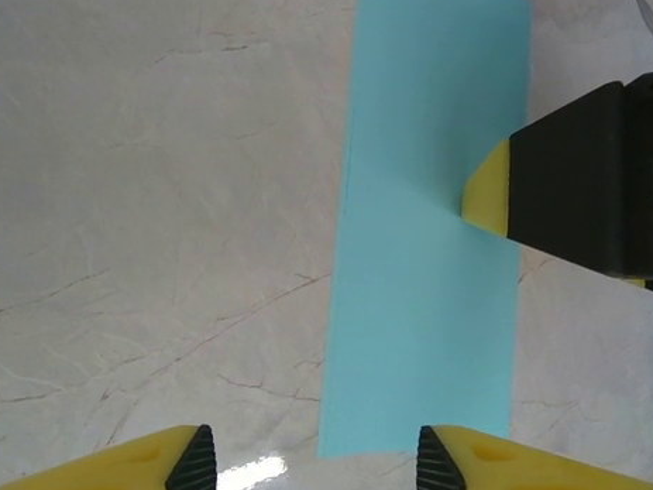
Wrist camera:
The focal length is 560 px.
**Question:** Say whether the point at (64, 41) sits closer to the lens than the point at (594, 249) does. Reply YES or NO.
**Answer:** YES.

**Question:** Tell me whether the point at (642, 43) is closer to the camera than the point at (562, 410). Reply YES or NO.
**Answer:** NO.

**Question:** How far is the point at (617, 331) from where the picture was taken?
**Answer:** I'd estimate 13.2 inches.

